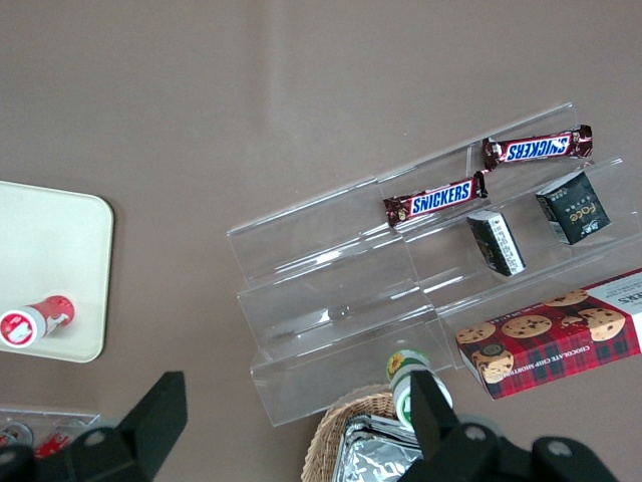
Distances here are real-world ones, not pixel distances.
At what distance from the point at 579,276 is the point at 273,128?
480mm

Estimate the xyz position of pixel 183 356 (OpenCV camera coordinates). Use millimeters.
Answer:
(-220, 182, 610)

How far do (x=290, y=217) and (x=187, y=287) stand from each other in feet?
0.620

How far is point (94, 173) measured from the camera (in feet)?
1.896

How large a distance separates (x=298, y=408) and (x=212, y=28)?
517mm

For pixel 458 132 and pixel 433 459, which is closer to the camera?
pixel 433 459

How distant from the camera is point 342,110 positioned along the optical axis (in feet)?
1.856

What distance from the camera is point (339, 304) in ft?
1.917

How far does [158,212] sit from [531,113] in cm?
55.1

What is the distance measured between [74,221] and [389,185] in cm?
46.2

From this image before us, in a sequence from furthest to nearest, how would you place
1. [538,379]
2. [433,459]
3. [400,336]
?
1. [400,336]
2. [538,379]
3. [433,459]

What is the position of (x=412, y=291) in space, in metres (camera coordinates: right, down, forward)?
(0.106, 0.066, 0.491)

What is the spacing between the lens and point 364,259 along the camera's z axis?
547mm

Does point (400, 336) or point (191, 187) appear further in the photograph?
point (191, 187)

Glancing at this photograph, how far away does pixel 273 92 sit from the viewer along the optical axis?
1.849 feet

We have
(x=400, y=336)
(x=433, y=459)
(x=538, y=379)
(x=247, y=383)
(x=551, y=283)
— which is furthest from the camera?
(x=247, y=383)

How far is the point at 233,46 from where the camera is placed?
0.556 meters

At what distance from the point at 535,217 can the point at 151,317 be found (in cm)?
58.4

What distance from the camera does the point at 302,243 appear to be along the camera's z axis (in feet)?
1.916

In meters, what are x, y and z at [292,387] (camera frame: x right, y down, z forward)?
(-0.044, 0.189, 0.504)

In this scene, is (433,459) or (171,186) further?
(171,186)

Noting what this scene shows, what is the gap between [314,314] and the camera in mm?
588

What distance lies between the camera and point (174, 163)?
574mm
